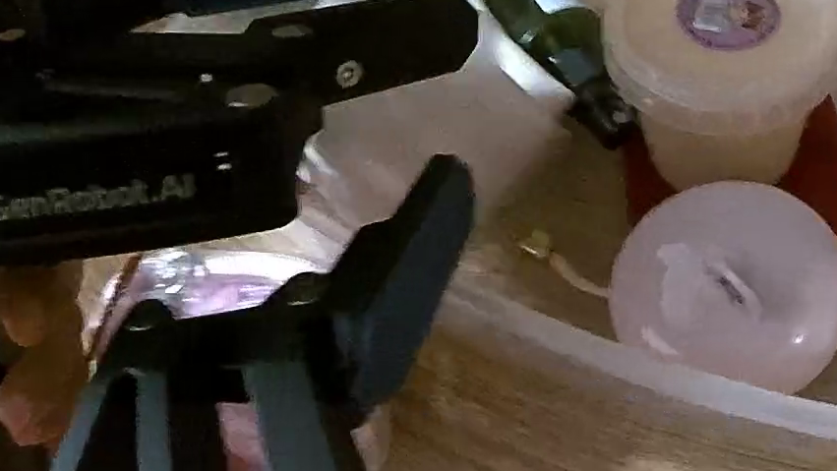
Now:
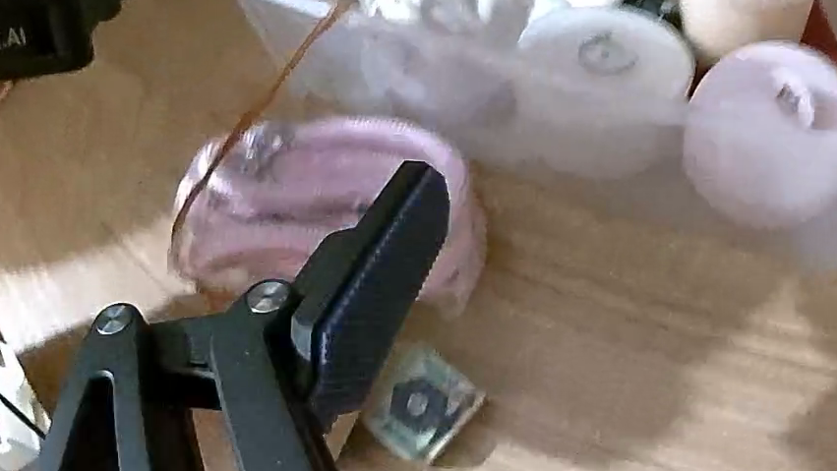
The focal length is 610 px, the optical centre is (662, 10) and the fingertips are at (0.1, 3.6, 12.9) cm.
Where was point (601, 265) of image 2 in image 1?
[537, 447]
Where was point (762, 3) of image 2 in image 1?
[729, 132]
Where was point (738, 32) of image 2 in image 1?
[700, 166]
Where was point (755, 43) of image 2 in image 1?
[719, 183]
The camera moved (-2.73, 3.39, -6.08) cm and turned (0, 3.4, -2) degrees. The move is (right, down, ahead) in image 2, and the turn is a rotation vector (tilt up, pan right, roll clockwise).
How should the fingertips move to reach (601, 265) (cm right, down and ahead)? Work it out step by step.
In image 1: (537, 447)
Lens distortion: too large to triangulate
Depth by eye ≈ 19.7 cm
Right of the camera ≈ -2.1 cm
Down from the camera ≈ 8.8 cm
Offset = (right, down, depth) − fingertips = (-2.1, 8.8, 19.7) − (0.1, 3.6, 12.9) = (-2.2, 5.2, 6.8) cm
Is that point where the fingertips would close? no
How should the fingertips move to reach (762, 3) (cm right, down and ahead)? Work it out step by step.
In image 1: (729, 132)
Lens distortion: small
Corrected for the turn = (729, 132) rotated by (0, -3.4, 2) degrees = (688, 133)
Disparity in y = 133 − 3 = 130 px
Pixels from centre = 133 − 10 = 123 px
Depth = (focal length × move down − pixels from centre × move ahead) ÷ disparity = (610 × 3.39 − 123 × (-6.08)) ÷ 130 = (2067.9 − (-747.84)) ÷ 130 = 2815.74 ÷ 130 = 21.7 cm
Right of the camera = (x − centre x) × depth ÷ focal length = (762 − 662) × 21.7 ÷ 610 = 3.6 cm
Down from the camera = (y − centre y) × depth ÷ focal length = (3 − 10) × 21.7 ÷ 610 = -0.2 cm
Offset = (right, down, depth) − fingertips = (3.6, -0.2, 21.7) − (0.1, 3.6, 12.9) = (3.5, -3.8, 8.8) cm
Is that point where the fingertips would close? no
